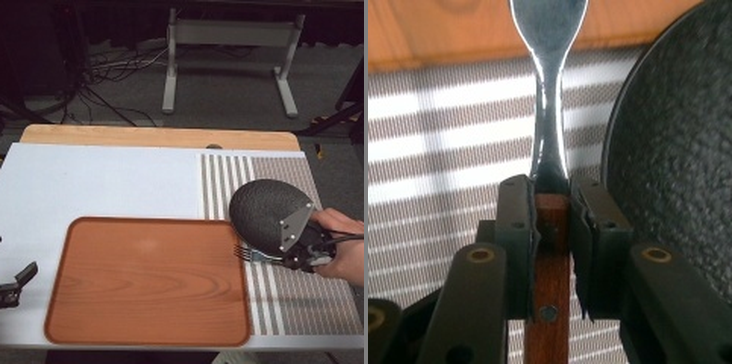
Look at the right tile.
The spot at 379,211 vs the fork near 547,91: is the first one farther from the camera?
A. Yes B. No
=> A.
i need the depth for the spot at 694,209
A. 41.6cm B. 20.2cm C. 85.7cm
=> B.
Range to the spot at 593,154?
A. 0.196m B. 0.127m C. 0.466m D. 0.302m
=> A.
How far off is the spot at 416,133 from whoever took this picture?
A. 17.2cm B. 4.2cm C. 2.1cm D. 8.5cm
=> A.
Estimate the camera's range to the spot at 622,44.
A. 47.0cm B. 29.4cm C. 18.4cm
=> C.
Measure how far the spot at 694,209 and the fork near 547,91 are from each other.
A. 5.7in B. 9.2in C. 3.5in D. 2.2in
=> A.
